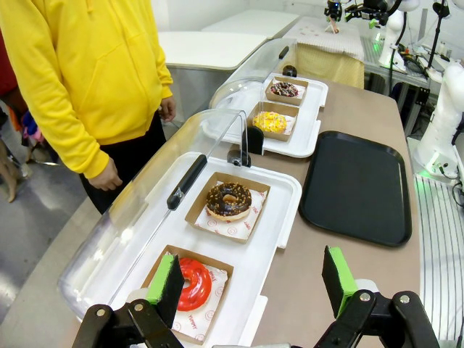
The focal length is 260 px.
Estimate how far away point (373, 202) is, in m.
0.545
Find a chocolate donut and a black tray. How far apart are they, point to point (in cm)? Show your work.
Chocolate donut: pixel (229, 199), depth ≈ 53.1 cm
Black tray: pixel (355, 191), depth ≈ 57.0 cm
Offset in the image plane ≈ 29.5 cm
Depth offset = 57.0 - 53.1 = 3.9 cm
Straight-line distance = √(offset in the image plane² + depth offset²) = √(29.5² + 3.9²) = 29.8 cm
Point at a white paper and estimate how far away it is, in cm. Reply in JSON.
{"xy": [239, 228], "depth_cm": 50.7}
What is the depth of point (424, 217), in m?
0.639
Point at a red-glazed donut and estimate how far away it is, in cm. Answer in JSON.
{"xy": [193, 295], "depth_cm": 38.4}
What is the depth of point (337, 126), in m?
0.757
